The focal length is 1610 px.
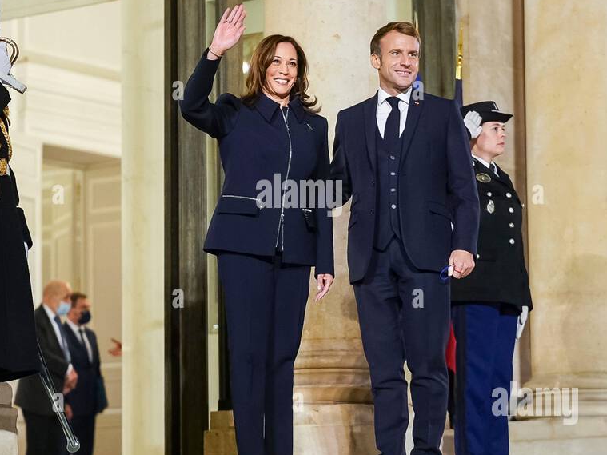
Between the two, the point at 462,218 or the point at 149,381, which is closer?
the point at 462,218

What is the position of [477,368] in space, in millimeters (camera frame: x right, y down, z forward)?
(781, 634, 7262)

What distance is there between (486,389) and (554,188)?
3083mm

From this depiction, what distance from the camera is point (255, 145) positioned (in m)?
6.50

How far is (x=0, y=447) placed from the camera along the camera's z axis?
246 inches

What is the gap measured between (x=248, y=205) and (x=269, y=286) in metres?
0.33

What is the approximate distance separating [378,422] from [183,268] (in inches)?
135

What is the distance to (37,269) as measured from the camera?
56.7 ft

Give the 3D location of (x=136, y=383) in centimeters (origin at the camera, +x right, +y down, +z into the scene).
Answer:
(-121, 113, 1163)

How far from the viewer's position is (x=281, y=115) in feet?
21.7

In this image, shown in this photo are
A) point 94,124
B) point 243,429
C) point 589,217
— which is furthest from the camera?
point 94,124

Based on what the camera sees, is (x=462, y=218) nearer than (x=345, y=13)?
Yes

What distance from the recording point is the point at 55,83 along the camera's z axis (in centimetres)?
1719

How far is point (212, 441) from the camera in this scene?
8.93m

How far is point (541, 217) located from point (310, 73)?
95.1 inches

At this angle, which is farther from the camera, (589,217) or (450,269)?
(589,217)

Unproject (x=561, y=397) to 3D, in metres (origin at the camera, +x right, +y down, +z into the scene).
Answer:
(1.58, 1.04, 9.84)

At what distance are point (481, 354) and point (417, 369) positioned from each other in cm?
78

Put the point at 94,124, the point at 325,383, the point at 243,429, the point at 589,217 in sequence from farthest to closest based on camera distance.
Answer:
the point at 94,124 → the point at 589,217 → the point at 325,383 → the point at 243,429

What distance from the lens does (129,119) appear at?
12030 millimetres

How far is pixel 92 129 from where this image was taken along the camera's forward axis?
57.8 ft

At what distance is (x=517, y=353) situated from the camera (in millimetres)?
10775

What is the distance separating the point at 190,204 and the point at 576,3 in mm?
2706
